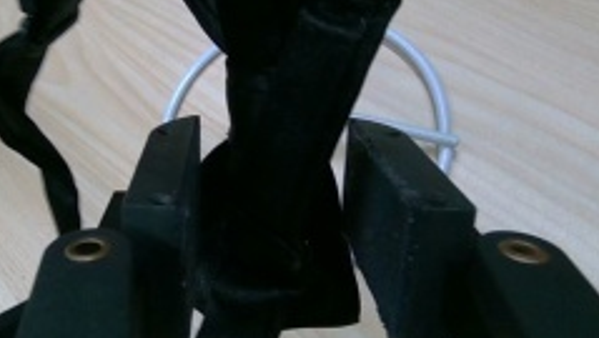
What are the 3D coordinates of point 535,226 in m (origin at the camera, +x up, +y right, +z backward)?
(-0.022, 0.091, -0.228)

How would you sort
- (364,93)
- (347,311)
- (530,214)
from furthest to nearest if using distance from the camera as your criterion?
1. (364,93)
2. (530,214)
3. (347,311)

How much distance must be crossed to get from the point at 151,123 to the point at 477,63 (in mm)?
159

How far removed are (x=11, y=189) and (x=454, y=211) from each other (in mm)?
257

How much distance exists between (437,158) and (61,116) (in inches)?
7.60

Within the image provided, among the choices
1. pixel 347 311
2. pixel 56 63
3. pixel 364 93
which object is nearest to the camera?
pixel 347 311

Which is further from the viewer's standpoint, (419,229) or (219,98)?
(219,98)

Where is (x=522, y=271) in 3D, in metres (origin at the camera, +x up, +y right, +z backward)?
(-0.012, 0.027, -0.072)

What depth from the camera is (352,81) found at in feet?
0.263

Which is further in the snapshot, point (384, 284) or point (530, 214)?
point (530, 214)

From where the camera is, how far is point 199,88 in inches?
10.80

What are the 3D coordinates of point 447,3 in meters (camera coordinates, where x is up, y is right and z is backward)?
(0.082, 0.072, -0.276)

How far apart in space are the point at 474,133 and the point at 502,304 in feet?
0.621

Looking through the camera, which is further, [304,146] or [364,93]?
[364,93]

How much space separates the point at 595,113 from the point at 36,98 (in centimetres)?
27.6

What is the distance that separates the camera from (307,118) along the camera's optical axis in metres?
0.082

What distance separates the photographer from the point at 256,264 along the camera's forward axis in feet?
0.306

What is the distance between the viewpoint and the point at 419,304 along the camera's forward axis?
8.1cm

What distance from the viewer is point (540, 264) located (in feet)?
0.244

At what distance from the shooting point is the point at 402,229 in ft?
0.262

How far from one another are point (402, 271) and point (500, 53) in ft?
0.680

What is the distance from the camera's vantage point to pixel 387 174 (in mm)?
86

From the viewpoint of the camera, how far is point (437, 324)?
0.269ft
